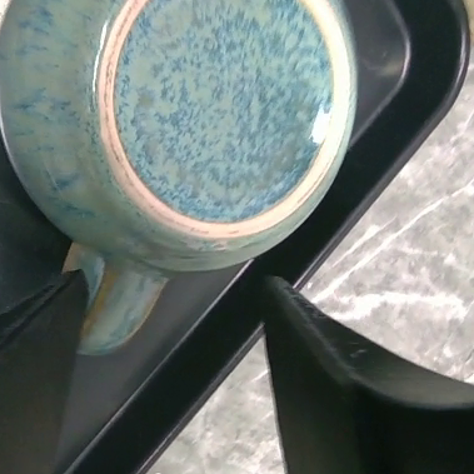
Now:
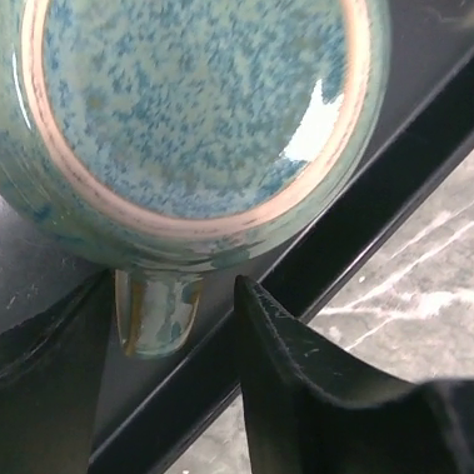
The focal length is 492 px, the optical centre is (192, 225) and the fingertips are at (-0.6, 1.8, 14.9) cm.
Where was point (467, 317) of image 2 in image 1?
[392, 316]
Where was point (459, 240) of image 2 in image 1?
[385, 250]
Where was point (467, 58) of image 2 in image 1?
[388, 99]
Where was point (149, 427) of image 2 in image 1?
[129, 431]
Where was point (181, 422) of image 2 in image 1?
[161, 423]
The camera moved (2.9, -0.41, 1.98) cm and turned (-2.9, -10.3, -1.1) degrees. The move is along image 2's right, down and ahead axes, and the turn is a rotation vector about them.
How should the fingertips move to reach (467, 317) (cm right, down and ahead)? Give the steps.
Same point in image 1: (392, 316)
Lens distortion: small
Without the rotation = (392, 316) rotated by (2.9, 10.3, 1.1) degrees = (500, 303)
Shift in x = 500 − 467 = 33 px
Pixels from centre = 500 − 192 = 308 px
Depth = (focal length × move right − pixels from centre × move ahead) ÷ shift = (492 × 2.9 − 308 × 1.98) ÷ 33 = (1426.8 − 609.84) ÷ 33 = 816.96 ÷ 33 = 24.8 cm
Right of the camera ≈ 14.0 cm
Down from the camera ≈ 4.7 cm
From the fingertips = (right, down, depth) − fingertips = (14.0, 4.7, 24.8) − (-0.6, 1.8, 14.9) = (14.6, 2.9, 9.9) cm
Between the fingers? no
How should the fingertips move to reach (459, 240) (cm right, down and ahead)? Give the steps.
Same point in image 1: (385, 250)
Lens distortion: small
Without the rotation = (385, 250) rotated by (2.9, 10.3, 1.1) degrees = (495, 231)
Shift in x = 495 − 459 = 36 px
Pixels from centre = 495 − 192 = 303 px
Depth = (focal length × move right − pixels from centre × move ahead) ÷ shift = (492 × 2.9 − 303 × 1.98) ÷ 36 = (1426.8 − 599.94) ÷ 36 = 826.86 ÷ 36 = 23.0 cm
Right of the camera ≈ 12.6 cm
Down from the camera ≈ 0.7 cm
From the fingertips = (right, down, depth) − fingertips = (12.6, 0.7, 23.0) − (-0.6, 1.8, 14.9) = (13.2, -1.1, 8.1) cm
Between the fingers? no
